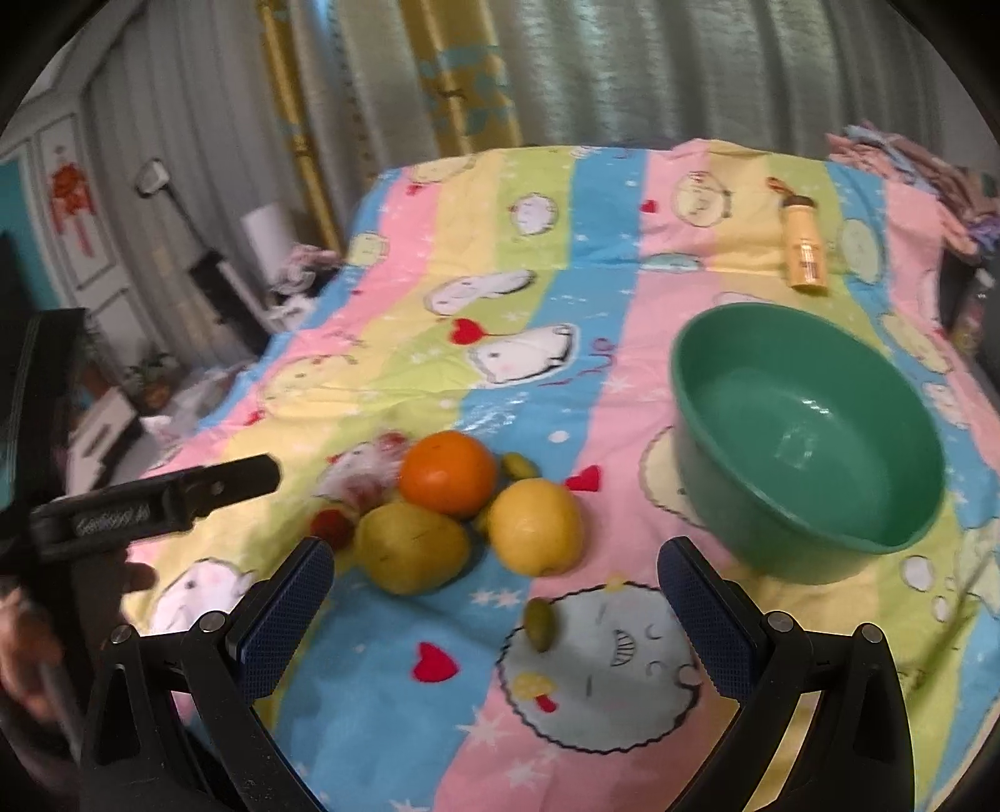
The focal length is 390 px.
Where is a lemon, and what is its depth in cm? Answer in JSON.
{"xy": [532, 523], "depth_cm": 20.0}
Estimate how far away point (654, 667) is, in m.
0.15
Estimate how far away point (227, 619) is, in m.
0.06
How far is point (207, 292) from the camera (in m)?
1.07
